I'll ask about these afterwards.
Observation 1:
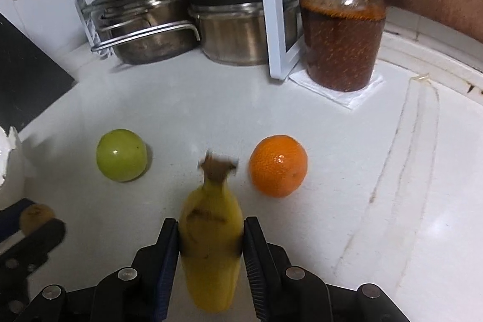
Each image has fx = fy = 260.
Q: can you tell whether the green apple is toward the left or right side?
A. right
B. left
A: B
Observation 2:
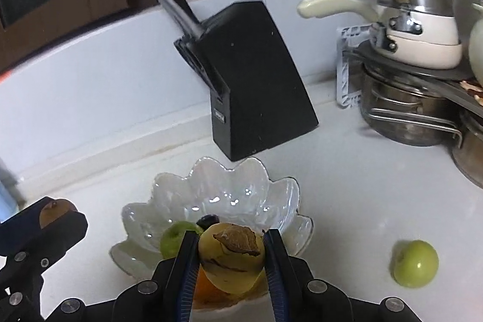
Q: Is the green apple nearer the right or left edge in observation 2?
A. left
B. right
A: B
